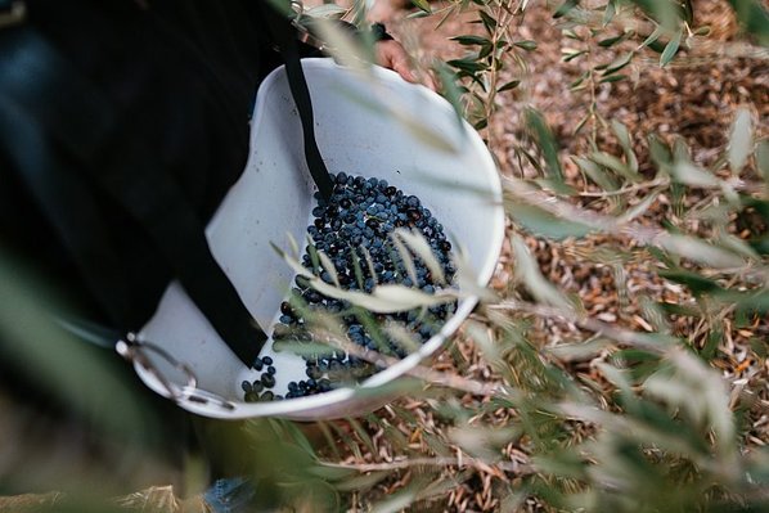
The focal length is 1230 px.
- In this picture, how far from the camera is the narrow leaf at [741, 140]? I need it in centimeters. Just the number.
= 93.9
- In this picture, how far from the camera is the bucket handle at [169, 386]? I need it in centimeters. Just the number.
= 99.5
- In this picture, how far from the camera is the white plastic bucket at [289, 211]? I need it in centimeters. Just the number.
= 132.9
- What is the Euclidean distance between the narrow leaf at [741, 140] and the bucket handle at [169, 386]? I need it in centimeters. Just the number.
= 48.9
